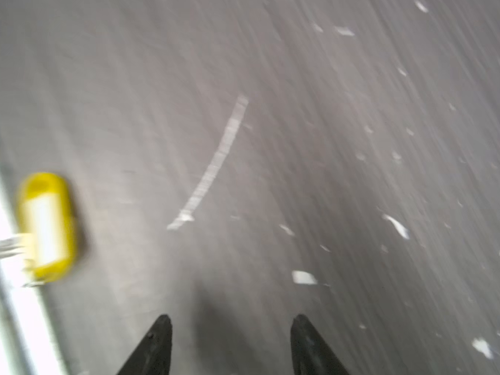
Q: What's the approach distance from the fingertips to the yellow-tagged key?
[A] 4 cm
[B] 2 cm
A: A
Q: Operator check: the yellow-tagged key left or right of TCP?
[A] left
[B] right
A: A
